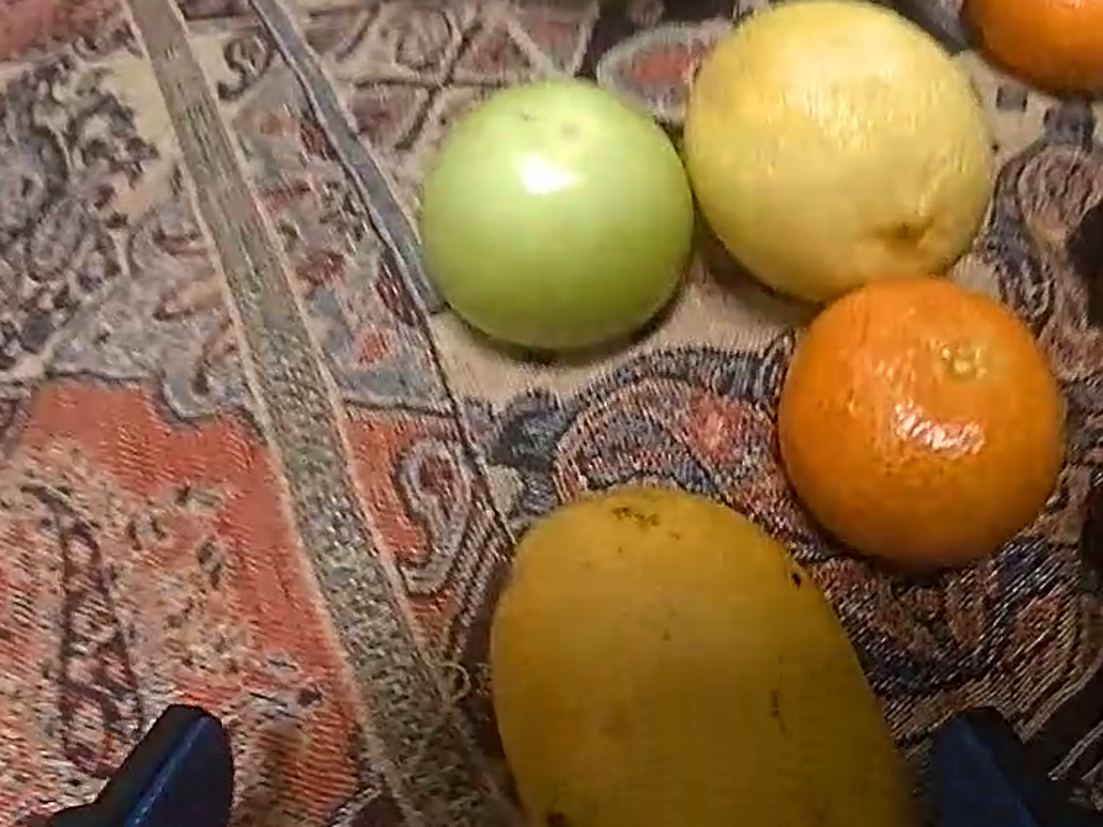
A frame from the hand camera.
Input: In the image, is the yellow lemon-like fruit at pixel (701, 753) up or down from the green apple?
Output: down
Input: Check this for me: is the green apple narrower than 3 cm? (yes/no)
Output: no
